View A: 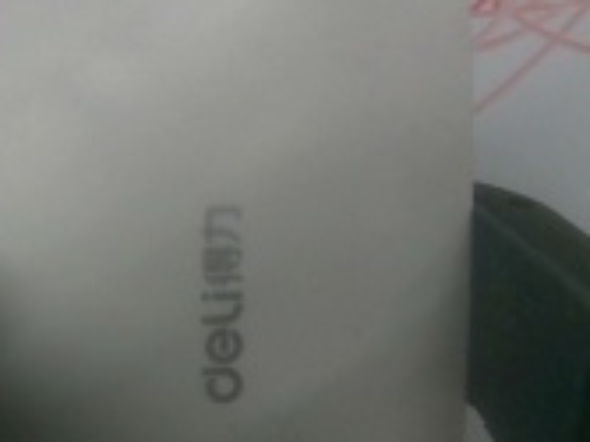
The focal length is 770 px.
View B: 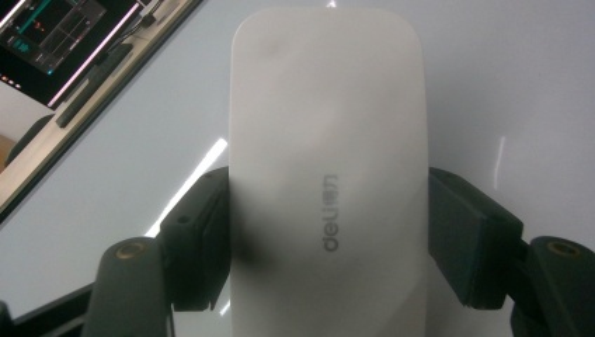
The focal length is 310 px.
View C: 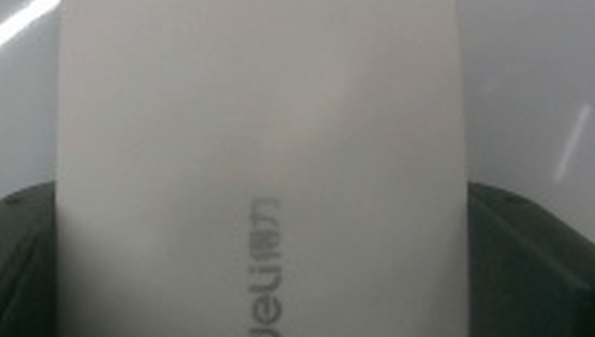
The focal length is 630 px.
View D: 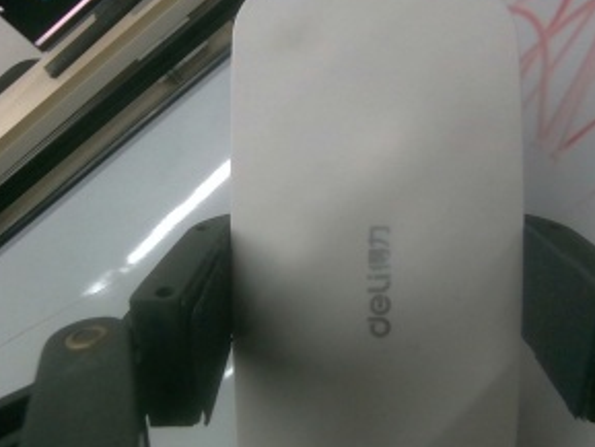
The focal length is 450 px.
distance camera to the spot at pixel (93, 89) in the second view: 124.7 cm
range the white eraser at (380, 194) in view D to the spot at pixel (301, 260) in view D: 2.1 cm
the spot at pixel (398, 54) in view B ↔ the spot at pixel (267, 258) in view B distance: 7.5 cm
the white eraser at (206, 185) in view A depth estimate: 8.8 cm
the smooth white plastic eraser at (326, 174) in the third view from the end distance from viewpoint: 9.3 cm
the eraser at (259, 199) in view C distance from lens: 9.3 cm
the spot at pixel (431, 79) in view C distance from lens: 10.0 cm
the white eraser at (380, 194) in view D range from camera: 9.2 cm
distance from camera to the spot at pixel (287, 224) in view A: 9.1 cm
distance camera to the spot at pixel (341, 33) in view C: 9.8 cm
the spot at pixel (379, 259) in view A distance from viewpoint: 9.4 cm
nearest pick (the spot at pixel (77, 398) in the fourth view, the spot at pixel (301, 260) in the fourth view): the spot at pixel (77, 398) in the fourth view
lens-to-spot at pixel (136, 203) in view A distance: 8.7 cm
